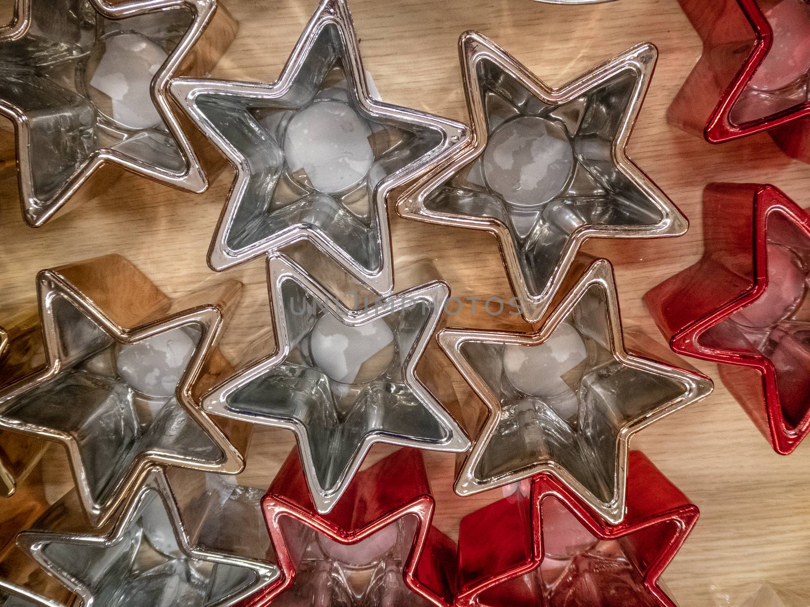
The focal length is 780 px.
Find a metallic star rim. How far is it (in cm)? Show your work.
Pixel: (553, 97)
Opposite edges: (501, 255), (642, 44)
Span in pixels = sqrt((642 - 501)^2 + (255 - 44)^2) = 254 px
Actual span ≈ 7.8 cm
Depth = focal length * actual span / span in pixels = 780 * 7.8 / 254 = 24.0 cm
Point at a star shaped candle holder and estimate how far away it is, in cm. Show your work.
Pixel: (545, 166)
Opposite edges: (501, 253), (640, 44)
Span in pixels = sqrt((640 - 501)^2 + (253 - 44)^2) = 251 px
Actual span ≈ 8.3 cm
Depth = focal length * actual span / span in pixels = 780 * 8.3 / 251 = 25.8 cm
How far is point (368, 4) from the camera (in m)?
0.256
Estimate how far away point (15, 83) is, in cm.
25.5
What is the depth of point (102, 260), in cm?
26.9
